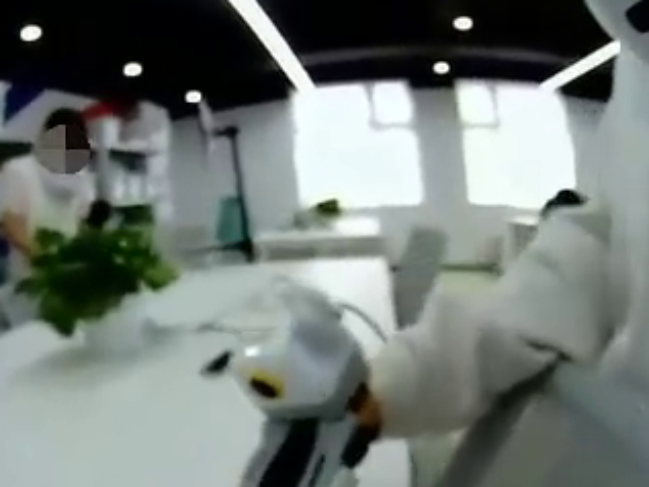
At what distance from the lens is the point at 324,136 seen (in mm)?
5232

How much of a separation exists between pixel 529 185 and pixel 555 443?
17.763 ft

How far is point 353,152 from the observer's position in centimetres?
520.2

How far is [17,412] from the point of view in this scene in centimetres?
55.1

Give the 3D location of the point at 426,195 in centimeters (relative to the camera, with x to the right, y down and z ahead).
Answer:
(124.6, -60.8, 516.5)

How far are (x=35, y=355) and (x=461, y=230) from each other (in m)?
4.919

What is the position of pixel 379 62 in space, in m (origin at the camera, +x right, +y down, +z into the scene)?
(0.791, -2.248, 5.081)

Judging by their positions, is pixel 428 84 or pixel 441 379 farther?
pixel 428 84

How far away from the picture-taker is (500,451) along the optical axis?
318 millimetres

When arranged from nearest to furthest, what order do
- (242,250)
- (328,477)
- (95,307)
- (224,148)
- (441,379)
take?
(328,477) → (441,379) → (95,307) → (242,250) → (224,148)

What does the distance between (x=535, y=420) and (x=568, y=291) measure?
0.335ft

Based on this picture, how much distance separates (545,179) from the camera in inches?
196.00

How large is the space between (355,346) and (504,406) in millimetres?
165

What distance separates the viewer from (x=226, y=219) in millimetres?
2207

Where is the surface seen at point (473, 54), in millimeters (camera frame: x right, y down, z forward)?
(1783, -2168, 4413)

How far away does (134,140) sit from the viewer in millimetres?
4032

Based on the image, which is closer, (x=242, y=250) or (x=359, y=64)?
(x=242, y=250)

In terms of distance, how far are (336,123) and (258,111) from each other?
0.967 m

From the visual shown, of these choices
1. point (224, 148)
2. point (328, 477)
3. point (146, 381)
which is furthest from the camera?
point (224, 148)

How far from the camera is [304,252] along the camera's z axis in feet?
10.980

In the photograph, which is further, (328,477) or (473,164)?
(473,164)

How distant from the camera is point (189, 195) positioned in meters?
4.886

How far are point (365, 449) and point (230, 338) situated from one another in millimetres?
705
